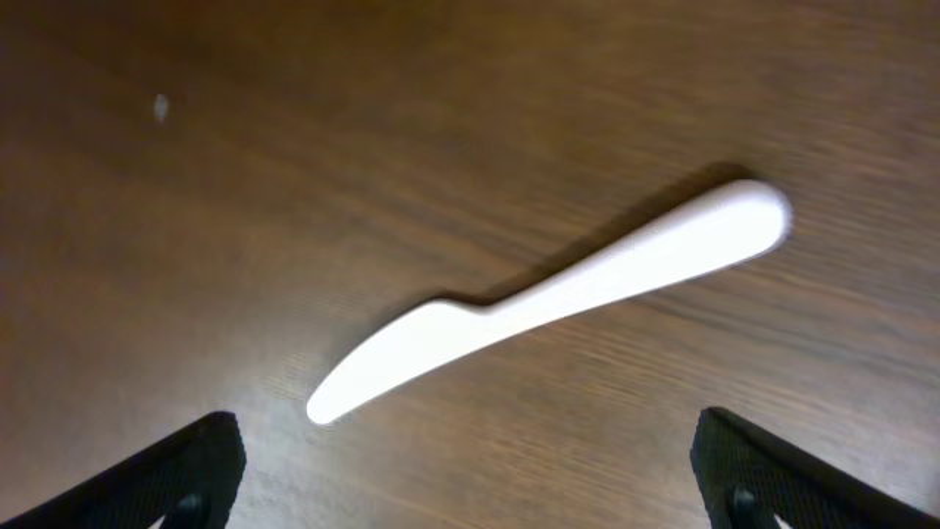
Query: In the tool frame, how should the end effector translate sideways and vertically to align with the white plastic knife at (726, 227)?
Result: Right: 7.6 centimeters and up: 2.1 centimeters.
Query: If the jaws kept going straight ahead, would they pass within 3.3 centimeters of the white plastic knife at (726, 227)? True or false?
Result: false
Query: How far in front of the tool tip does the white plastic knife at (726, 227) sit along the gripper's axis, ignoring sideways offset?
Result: 6.0 centimeters.
